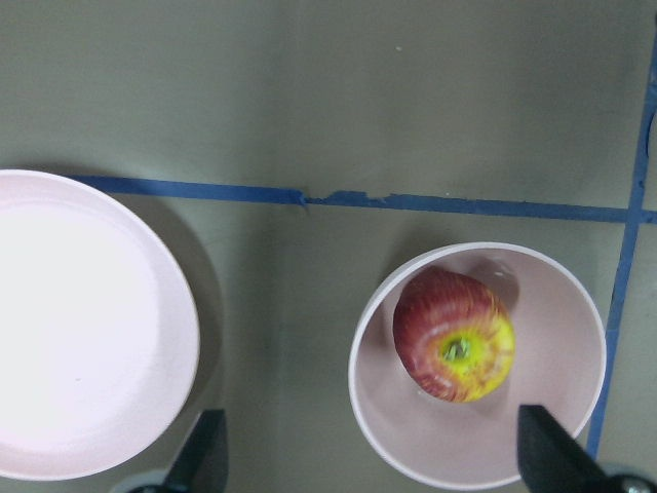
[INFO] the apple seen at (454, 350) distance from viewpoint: 274mm
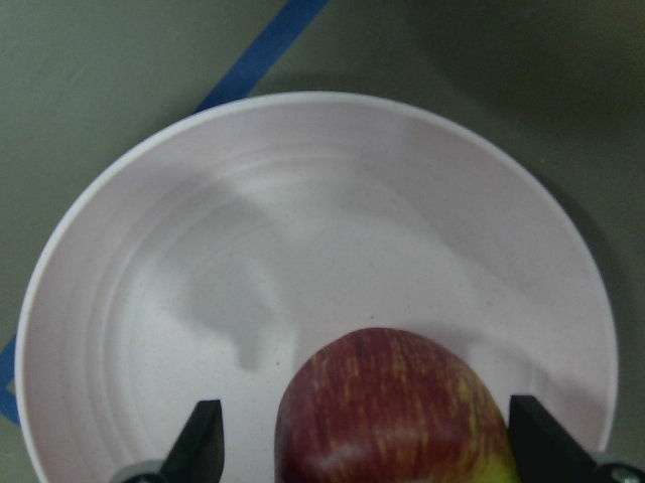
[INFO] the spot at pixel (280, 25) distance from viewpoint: 157mm
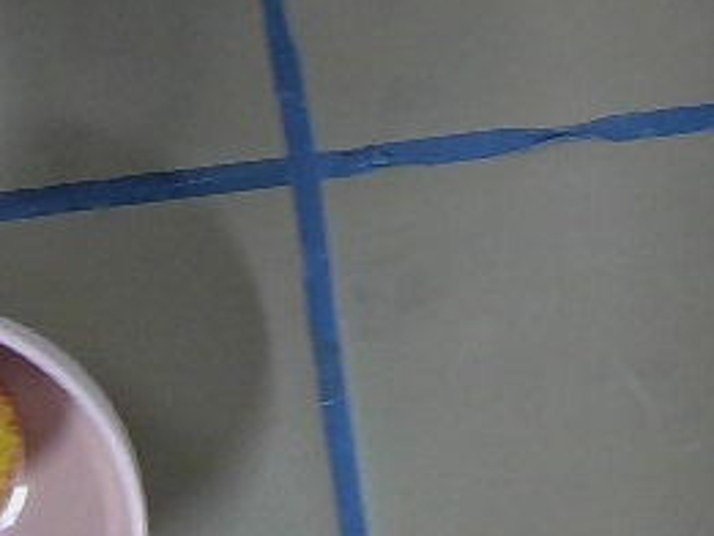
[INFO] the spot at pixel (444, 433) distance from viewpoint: 467mm
